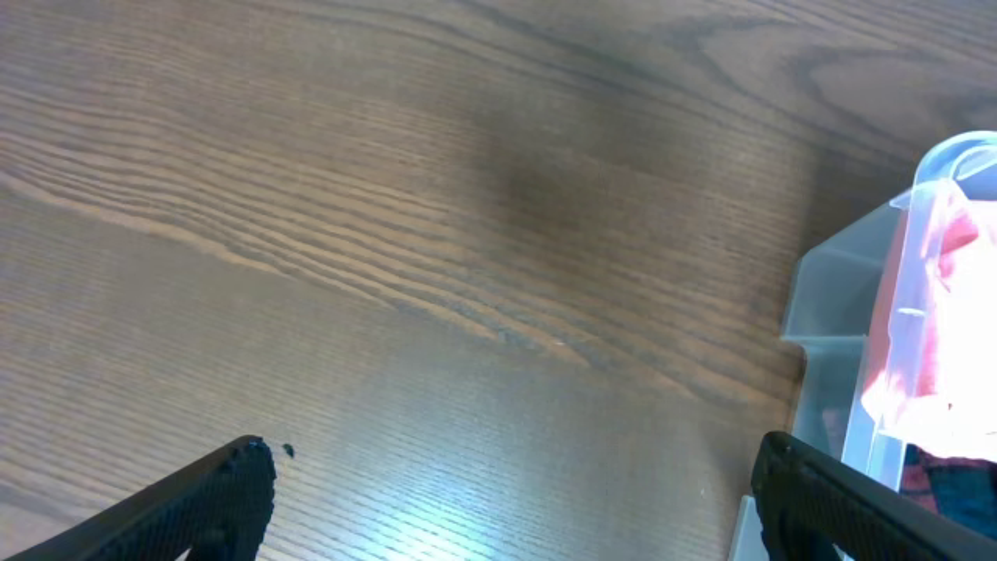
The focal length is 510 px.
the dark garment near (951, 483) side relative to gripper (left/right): right
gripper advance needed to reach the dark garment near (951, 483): 10.8 cm
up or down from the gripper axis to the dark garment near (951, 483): down
